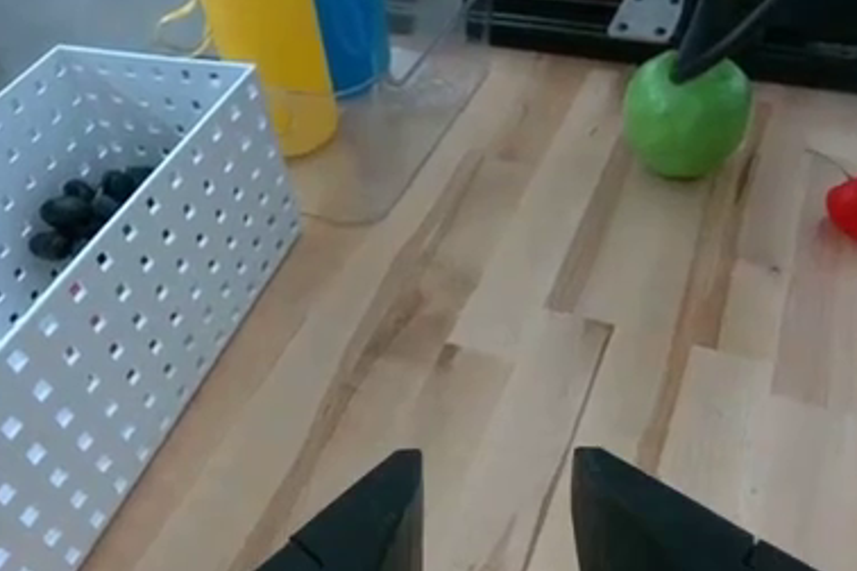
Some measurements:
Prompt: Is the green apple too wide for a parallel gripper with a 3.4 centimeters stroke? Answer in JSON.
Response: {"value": true}

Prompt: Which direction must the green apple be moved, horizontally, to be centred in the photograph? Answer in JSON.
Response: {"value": "left"}

